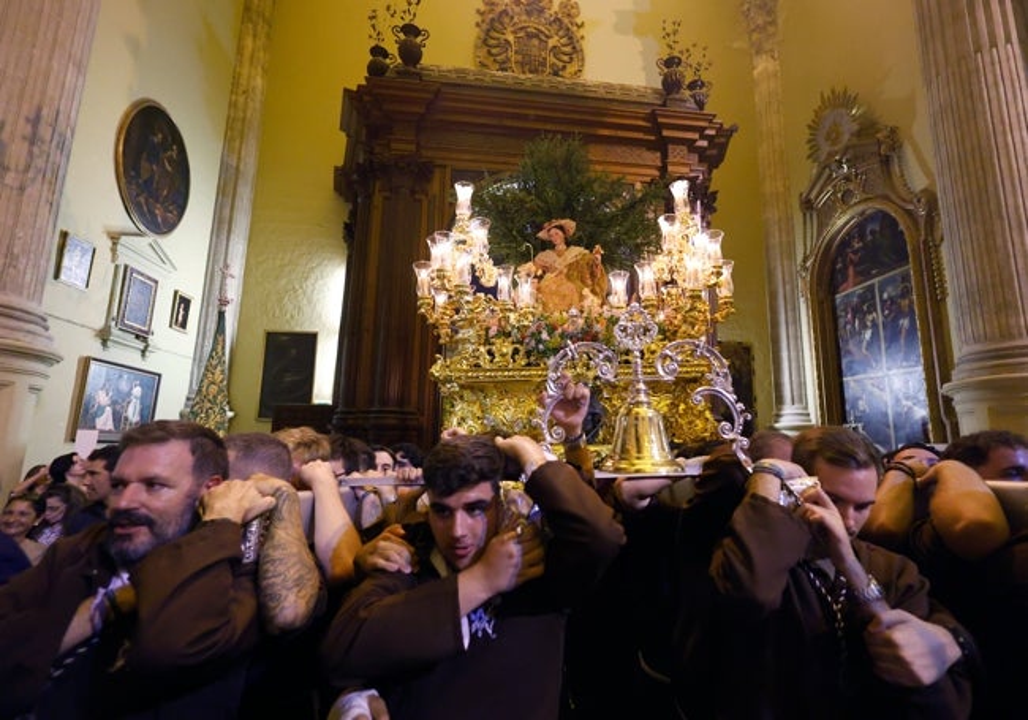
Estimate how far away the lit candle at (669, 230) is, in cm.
400.4
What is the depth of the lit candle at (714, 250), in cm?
371.7
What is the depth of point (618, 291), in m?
3.80
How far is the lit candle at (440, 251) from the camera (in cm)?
359.4
